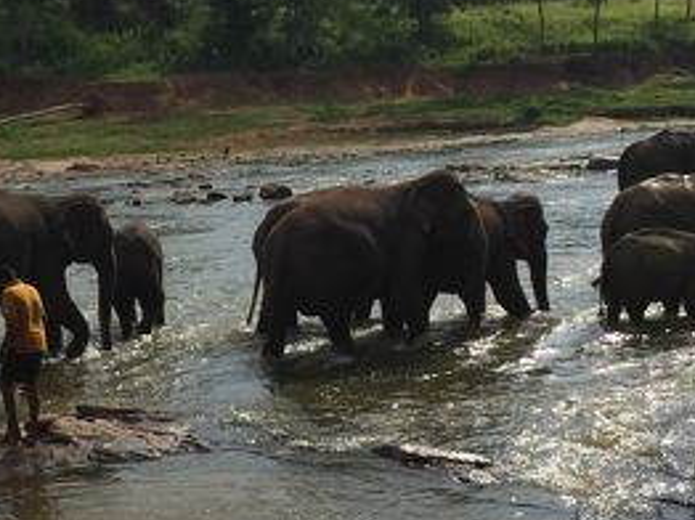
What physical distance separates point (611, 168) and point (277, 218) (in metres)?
31.5

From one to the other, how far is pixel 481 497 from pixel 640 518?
103cm

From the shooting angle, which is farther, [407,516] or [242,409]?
[242,409]

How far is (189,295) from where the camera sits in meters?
21.9

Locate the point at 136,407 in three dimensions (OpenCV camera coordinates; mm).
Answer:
(-1841, 1290, 13364)

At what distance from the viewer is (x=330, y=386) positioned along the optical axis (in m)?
14.2

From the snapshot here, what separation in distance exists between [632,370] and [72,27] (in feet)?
219

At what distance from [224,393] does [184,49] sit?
66.8m

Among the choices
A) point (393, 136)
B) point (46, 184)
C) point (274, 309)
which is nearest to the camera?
point (274, 309)

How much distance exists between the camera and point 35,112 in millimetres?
69345

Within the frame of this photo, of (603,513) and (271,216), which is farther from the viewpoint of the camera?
(271,216)

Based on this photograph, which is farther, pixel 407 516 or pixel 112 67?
pixel 112 67

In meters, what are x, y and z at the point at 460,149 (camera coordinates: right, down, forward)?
(4.24, -4.20, 59.85)

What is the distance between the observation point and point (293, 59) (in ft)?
263

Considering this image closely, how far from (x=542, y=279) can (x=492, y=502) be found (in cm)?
969

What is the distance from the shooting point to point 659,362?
48.8 ft

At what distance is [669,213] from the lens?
19.6 metres

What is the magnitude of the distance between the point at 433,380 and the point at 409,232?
90.3 inches

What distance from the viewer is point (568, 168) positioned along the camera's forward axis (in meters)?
46.8

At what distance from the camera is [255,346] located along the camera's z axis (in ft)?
55.0

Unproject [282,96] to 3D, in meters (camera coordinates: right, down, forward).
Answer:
(-3.26, -8.15, 77.26)

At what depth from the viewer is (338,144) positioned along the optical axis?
210ft

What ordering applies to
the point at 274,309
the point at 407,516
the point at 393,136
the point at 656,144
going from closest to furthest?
the point at 407,516
the point at 274,309
the point at 656,144
the point at 393,136
